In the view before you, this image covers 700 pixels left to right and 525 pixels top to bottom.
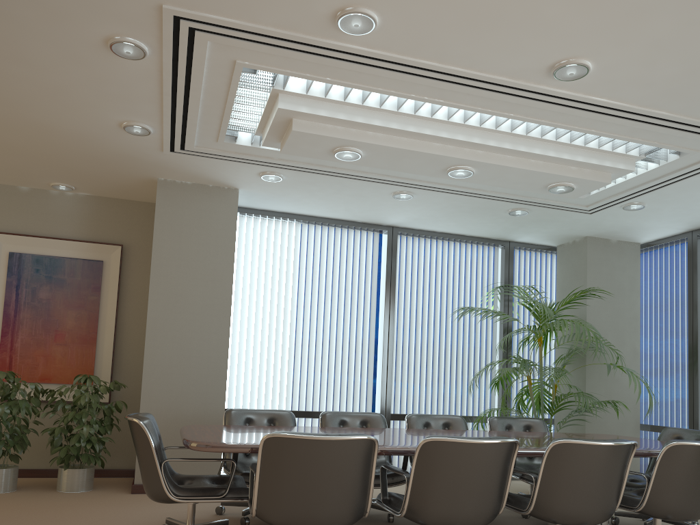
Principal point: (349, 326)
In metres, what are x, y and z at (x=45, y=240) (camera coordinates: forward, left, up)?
(6.39, 3.23, 0.91)

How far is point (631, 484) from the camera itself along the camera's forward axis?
503 centimetres

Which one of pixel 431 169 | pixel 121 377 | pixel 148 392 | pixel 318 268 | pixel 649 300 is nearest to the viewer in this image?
pixel 431 169

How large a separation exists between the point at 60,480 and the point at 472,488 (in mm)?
4058

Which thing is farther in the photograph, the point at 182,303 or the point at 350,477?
the point at 182,303

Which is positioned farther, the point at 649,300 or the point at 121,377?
the point at 649,300

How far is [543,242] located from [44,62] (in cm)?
599

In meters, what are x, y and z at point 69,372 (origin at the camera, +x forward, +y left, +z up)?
(6.37, 2.97, -0.49)

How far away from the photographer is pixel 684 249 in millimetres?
7189

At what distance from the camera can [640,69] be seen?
3543 millimetres

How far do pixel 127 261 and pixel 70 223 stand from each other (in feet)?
2.31

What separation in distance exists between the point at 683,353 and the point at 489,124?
4.32 meters

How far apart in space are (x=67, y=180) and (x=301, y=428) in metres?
3.66

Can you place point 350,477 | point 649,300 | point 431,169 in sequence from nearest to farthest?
point 350,477, point 431,169, point 649,300

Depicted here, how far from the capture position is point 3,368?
6.19 meters

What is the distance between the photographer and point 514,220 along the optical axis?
6.84 metres

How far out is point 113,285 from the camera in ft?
21.5

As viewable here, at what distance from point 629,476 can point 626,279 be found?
3053 millimetres

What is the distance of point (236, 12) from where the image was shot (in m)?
3.17

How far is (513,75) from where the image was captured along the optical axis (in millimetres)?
3679

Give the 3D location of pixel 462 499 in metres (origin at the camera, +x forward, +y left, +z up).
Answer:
(3.41, -0.64, -0.98)

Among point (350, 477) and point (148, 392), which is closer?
point (350, 477)

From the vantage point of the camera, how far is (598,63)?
3.51 meters
